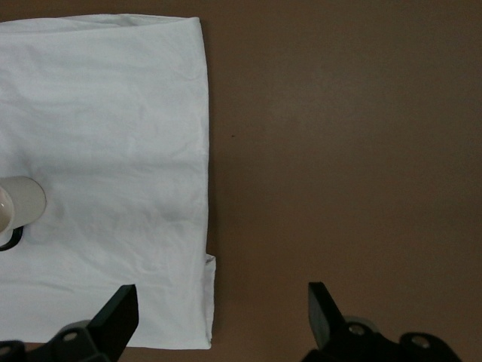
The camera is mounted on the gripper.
EE-frame delta to the cloth at pixel <112, 112> (millimeters; use signs: + is right and down and forward): -208, -139, +351
